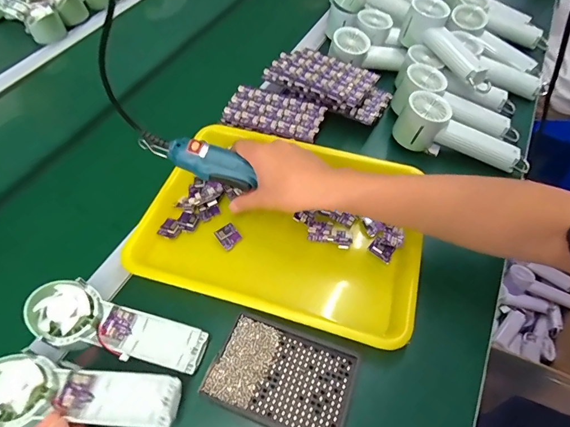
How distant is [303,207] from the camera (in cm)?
39.6

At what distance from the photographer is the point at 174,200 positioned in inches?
18.91

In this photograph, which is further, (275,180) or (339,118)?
(339,118)

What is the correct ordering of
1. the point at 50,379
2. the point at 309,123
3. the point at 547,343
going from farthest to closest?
1. the point at 547,343
2. the point at 309,123
3. the point at 50,379

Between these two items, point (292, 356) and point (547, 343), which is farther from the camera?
point (547, 343)

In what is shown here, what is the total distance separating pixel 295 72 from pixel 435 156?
9.84 inches

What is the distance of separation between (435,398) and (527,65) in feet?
1.846

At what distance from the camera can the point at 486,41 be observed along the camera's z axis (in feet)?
2.042

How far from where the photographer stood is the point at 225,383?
348 millimetres

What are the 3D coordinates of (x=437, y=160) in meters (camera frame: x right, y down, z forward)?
(0.231, -0.080, 0.539)

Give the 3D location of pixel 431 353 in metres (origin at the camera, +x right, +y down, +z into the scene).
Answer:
(0.165, 0.157, 0.402)

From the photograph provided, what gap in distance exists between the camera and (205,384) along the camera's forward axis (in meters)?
0.348

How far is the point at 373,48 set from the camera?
609mm

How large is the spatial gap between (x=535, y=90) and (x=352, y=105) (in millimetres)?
320

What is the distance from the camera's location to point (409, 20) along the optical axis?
22.82 inches

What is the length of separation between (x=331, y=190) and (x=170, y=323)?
220mm

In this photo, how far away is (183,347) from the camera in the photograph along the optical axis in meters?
0.370

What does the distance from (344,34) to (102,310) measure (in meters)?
0.540

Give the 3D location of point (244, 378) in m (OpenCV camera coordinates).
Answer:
(-0.039, 0.161, 0.352)

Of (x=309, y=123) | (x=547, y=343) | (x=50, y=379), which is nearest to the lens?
(x=50, y=379)

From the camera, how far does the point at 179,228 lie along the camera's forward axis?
0.457 metres

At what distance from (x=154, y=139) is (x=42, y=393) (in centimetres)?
27.3

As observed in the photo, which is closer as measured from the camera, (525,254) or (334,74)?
(525,254)
